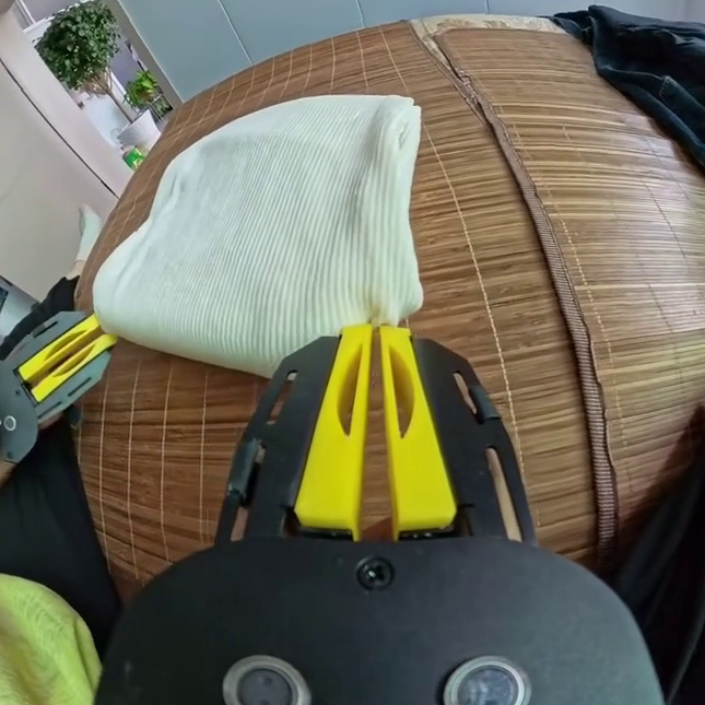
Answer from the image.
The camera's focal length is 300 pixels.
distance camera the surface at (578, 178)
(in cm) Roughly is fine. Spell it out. Twenty-three centimetres.
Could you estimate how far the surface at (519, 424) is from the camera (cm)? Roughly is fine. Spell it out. Nineteen centimetres.
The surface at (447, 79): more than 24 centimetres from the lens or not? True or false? True.
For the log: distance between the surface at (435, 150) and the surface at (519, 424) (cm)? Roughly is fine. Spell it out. Thirty-two centimetres.
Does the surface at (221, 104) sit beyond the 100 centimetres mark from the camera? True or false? False.
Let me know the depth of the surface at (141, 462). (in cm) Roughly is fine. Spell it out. Twenty-nine centimetres.
